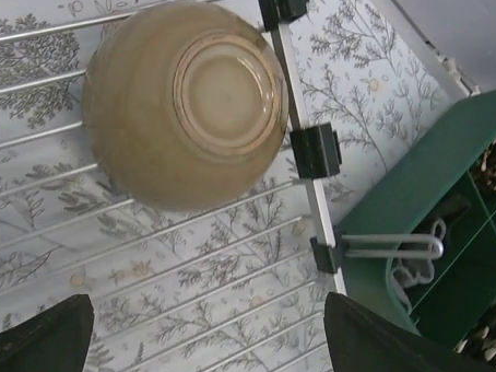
Question: To grasp the glossy tan bowl at x=185, y=106, what opening width is needed? Report lengths in millimetres. Tell me briefly.
Answer: Probably around 96 millimeters.

